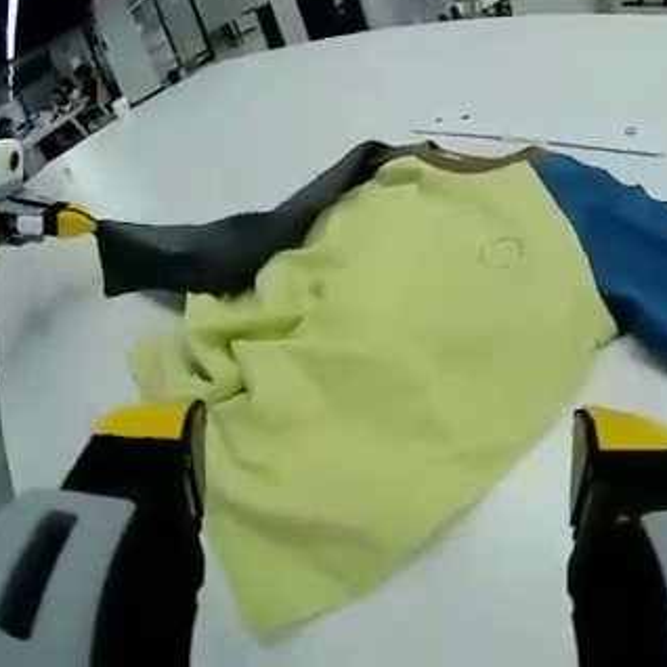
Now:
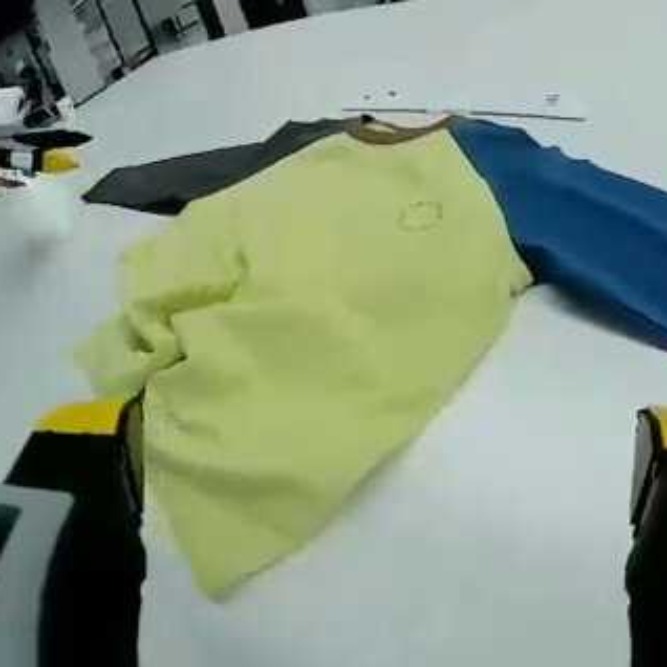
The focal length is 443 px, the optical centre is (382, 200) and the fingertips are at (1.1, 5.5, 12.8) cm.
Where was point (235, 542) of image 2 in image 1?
[289, 586]
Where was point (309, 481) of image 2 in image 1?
[372, 530]
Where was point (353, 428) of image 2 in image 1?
[421, 479]
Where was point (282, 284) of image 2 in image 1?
[354, 318]
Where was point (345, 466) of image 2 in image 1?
[411, 518]
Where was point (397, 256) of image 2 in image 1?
[476, 296]
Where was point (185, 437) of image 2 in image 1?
[243, 475]
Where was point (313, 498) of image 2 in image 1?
[375, 547]
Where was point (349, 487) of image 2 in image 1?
[414, 541]
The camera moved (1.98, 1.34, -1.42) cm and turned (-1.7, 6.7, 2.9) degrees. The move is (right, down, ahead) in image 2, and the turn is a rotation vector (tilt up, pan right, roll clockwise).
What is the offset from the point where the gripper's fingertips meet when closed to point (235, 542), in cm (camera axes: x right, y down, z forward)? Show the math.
Match in image 1: (289, 586)
Lens distortion: too large to triangulate
Estimated depth ≈ 15.6 cm
Right of the camera ≈ -7.0 cm
Down from the camera ≈ 16.3 cm
Offset = (right, down, depth) − fingertips = (-7.0, 16.3, 15.6) − (1.1, 5.5, 12.8) = (-8.1, 10.8, 2.8) cm
Between the fingers? no
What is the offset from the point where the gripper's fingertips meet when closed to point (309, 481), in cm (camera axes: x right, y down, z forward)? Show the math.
Match in image 1: (372, 530)
Lens distortion: too large to triangulate
Estimated depth ≈ 17.0 cm
Right of the camera ≈ -3.3 cm
Down from the camera ≈ 12.8 cm
Offset = (right, down, depth) − fingertips = (-3.3, 12.8, 17.0) − (1.1, 5.5, 12.8) = (-4.4, 7.3, 4.2) cm
Between the fingers? no
